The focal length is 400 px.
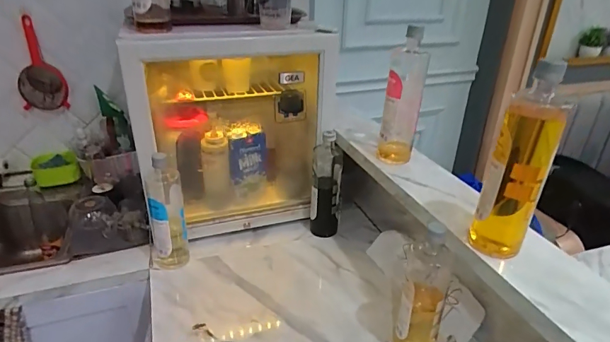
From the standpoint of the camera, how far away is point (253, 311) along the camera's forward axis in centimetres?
79.4

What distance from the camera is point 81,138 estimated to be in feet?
3.993

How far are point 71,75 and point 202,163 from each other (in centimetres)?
62.4

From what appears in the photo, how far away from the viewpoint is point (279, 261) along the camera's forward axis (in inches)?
37.97

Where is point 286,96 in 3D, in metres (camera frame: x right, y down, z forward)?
(-0.046, -0.185, 0.995)

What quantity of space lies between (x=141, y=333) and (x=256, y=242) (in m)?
0.339

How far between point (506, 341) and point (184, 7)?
1.076 metres

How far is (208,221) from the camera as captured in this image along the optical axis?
99.7 centimetres

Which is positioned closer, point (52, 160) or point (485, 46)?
point (52, 160)

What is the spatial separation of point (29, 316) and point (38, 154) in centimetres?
58.1

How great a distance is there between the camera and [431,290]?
690 millimetres

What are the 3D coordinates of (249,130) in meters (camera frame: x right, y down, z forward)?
(-0.135, -0.099, 0.975)

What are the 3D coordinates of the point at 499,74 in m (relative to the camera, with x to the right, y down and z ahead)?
(0.727, -0.360, 1.500)

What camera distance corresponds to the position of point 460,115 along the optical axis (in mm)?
1695

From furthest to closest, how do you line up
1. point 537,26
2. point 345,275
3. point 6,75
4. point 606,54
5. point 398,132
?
point 606,54 > point 537,26 > point 6,75 > point 345,275 > point 398,132

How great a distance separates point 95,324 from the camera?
914 millimetres

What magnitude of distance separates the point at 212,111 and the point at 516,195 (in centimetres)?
87.4

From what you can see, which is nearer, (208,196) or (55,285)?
(55,285)

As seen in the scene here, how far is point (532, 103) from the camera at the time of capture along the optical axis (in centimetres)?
49.0

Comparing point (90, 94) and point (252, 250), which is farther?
point (90, 94)

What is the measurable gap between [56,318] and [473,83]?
1.578m

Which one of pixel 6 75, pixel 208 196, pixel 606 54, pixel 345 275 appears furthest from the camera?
pixel 606 54

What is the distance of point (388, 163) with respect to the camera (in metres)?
0.853
